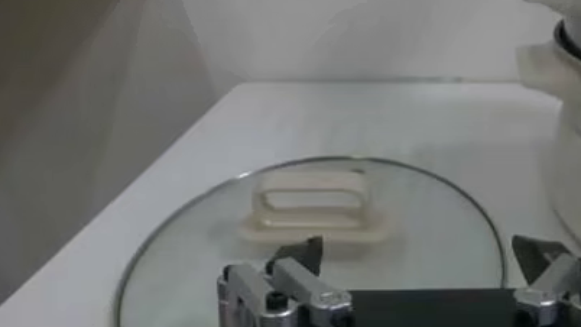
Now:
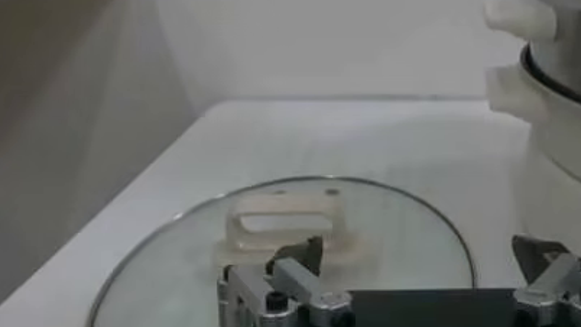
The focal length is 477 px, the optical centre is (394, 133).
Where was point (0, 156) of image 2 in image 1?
[29, 136]
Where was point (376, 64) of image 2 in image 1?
[399, 44]
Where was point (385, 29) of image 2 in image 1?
[408, 9]
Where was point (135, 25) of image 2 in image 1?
[157, 5]
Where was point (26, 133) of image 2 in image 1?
[53, 114]
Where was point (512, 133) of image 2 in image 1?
[538, 115]
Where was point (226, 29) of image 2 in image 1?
[248, 9]
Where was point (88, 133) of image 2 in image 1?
[113, 114]
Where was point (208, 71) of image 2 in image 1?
[230, 52]
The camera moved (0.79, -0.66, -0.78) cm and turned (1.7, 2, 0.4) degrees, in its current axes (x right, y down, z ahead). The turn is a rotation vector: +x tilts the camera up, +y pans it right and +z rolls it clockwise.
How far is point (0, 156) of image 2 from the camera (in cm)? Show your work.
In image 1: (29, 136)
Lens distortion: too large to triangulate
Estimated depth ≈ 78.1 cm
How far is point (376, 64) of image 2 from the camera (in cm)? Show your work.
In image 1: (399, 44)
Lens distortion: small
With the camera's turn undone = (399, 44) rotated by (-1.7, -2, -0.4) degrees = (382, 59)
Disparity in x = 382 - 376 = 6 px, too small to triangulate
Estimated depth ≈ 68.9 cm
